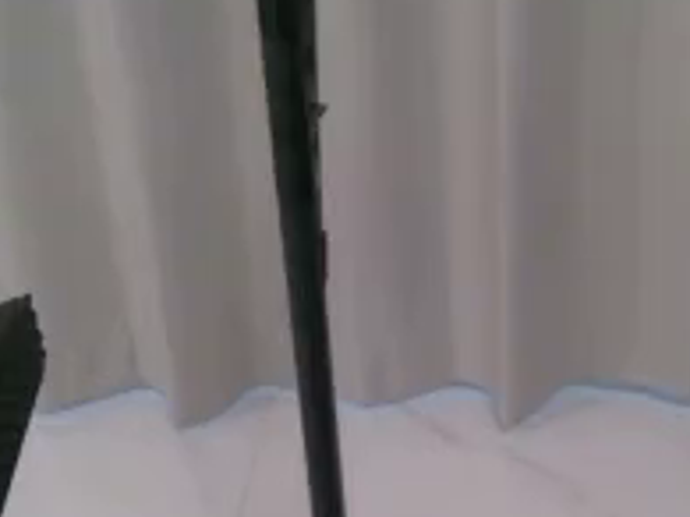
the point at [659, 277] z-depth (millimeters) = 1409
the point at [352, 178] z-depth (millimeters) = 1369
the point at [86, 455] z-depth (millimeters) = 1415
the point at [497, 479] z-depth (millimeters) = 1335
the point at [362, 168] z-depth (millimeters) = 1368
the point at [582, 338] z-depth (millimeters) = 1468
